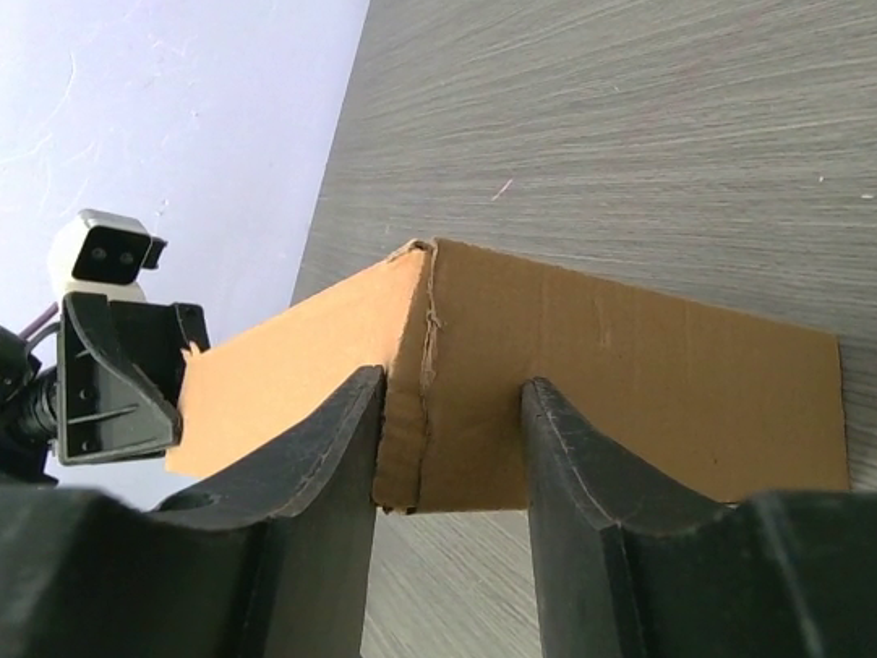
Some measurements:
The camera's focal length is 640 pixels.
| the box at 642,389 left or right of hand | right |
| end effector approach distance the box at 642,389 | 1.3 cm |
